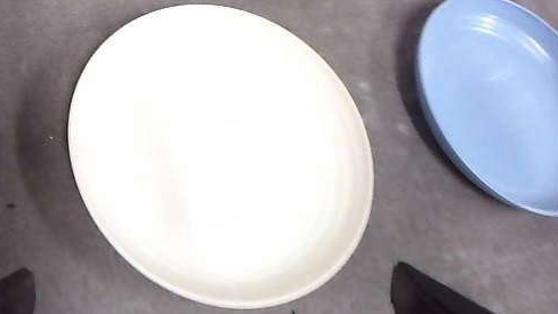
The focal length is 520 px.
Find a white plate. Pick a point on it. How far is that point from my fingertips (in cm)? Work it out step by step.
Where the fingertips would meet: pixel (219, 280), depth: about 12.3 cm
White plate: pixel (220, 155), depth: about 34.3 cm
Ahead = object depth - fingertip depth = 34.3 - 12.3 = 22.0 cm
Right of the fingertips: about 0.3 cm
Down from the fingertips: about -3.0 cm
Total distance = sqrt(ahead^2 + right^2 + down^2) = sqrt(22.0^2 + 0.3^2 + (-3.0)^2) = 22.2 cm
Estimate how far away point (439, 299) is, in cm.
10.1
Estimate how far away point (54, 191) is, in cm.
30.7
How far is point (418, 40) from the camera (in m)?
0.417
